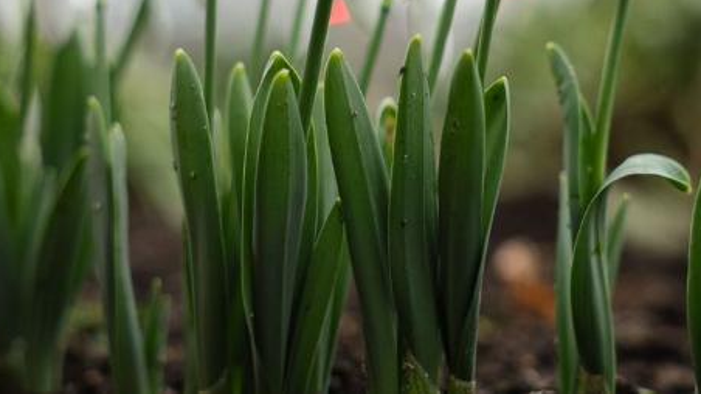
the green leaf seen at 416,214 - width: 0.7 cm
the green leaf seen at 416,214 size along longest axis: 5.4 cm
